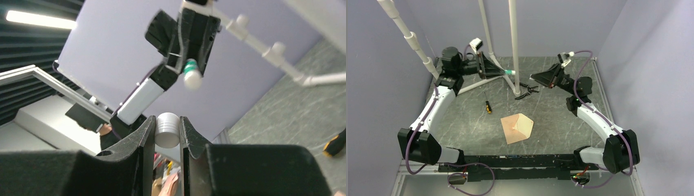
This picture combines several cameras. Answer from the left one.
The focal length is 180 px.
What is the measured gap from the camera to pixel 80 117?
3.286 ft

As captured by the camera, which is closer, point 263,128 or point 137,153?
point 137,153

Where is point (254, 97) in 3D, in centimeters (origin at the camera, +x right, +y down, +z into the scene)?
(35.4, 0.3, 79.9)

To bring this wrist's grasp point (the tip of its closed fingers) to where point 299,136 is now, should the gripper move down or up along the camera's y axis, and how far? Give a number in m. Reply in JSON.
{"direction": "down", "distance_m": 0.092}

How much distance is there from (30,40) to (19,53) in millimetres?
226

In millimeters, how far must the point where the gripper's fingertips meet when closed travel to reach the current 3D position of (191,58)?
160

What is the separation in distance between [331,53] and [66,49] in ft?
3.615

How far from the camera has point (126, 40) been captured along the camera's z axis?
2.662ft

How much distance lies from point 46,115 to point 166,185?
3422 mm

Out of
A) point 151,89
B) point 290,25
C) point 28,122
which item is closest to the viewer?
point 151,89

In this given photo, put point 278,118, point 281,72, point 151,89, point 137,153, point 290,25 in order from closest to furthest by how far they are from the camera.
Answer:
point 137,153
point 151,89
point 278,118
point 290,25
point 281,72

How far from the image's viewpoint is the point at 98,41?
2.731 feet

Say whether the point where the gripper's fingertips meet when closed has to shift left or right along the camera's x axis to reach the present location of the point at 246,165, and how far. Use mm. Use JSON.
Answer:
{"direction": "right", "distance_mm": 18}

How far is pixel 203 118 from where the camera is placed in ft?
2.856

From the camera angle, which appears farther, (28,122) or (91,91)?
(28,122)

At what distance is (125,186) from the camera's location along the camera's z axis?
2.42 inches

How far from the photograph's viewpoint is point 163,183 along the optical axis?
1111 millimetres

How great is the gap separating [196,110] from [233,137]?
20.6 cm

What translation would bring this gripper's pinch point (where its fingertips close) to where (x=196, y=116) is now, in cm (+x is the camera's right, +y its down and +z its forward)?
(10.5, 7.8, 72.3)

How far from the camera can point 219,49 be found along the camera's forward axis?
2.427 feet

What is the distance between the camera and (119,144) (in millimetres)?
86

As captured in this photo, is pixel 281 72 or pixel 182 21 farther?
pixel 281 72

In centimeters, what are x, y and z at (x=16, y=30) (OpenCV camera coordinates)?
(-209.1, -87.6, 230.2)

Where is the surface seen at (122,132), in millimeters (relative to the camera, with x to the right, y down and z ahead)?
(-161, 106, 532)

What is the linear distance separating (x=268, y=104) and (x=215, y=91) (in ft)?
0.735

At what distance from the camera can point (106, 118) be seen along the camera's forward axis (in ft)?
2.868
